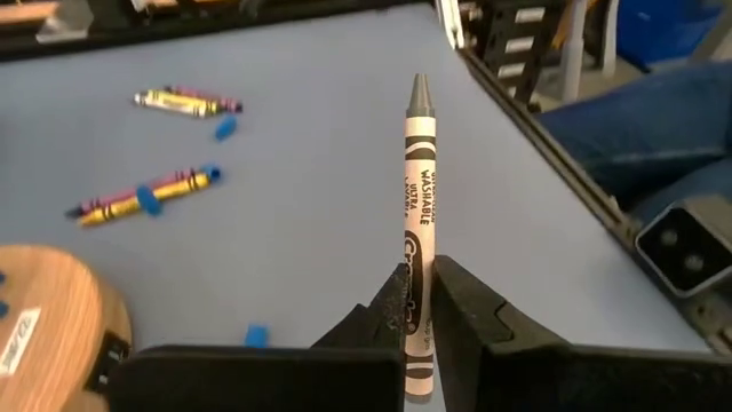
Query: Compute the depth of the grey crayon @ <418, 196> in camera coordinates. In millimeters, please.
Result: about 100 millimeters
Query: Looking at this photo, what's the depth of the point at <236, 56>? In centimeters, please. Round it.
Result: about 41 centimeters
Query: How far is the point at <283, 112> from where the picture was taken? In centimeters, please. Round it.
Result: about 35 centimeters
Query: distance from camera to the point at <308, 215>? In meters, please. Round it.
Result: about 0.27 meters
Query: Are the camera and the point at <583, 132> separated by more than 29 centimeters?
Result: yes
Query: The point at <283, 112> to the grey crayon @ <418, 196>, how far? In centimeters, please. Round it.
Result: about 28 centimeters
